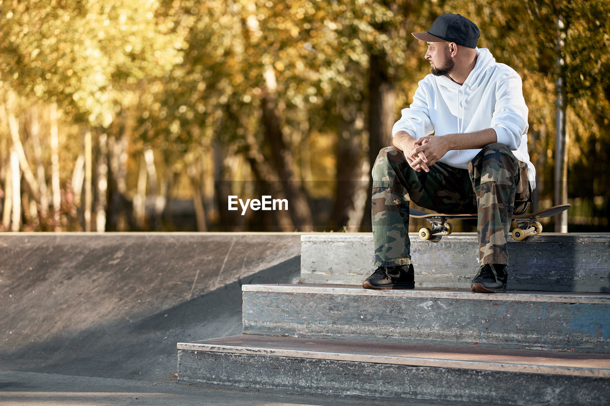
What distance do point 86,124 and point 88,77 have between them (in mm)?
2542

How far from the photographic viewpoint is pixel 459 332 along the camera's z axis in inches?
122

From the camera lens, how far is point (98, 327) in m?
4.47

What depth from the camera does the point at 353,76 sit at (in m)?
13.1

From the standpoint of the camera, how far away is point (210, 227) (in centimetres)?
2428

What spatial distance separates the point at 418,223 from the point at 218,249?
9.88 metres

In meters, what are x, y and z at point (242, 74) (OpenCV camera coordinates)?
(-1.20, -2.46, 12.30)

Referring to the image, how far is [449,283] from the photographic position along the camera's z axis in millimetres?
3566

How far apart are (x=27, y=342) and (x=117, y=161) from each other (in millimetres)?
16617

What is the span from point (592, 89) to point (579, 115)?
1542mm

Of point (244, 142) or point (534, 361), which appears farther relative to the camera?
point (244, 142)

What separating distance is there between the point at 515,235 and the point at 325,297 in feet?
3.41

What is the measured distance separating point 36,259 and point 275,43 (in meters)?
7.12

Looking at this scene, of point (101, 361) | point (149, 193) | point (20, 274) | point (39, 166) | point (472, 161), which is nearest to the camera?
point (472, 161)

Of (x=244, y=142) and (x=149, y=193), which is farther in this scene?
(x=149, y=193)

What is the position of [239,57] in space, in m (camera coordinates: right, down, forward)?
(-1.30, -2.91, 12.89)

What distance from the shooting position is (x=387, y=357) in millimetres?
2811

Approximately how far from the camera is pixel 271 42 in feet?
37.5

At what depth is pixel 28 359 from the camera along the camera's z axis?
4258mm

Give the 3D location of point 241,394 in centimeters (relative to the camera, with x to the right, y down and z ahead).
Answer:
(-30, 90, 302)

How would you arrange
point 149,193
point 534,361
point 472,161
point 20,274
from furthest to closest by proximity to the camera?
1. point 149,193
2. point 20,274
3. point 472,161
4. point 534,361

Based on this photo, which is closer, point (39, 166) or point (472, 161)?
point (472, 161)

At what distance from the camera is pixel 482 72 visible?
11.4ft
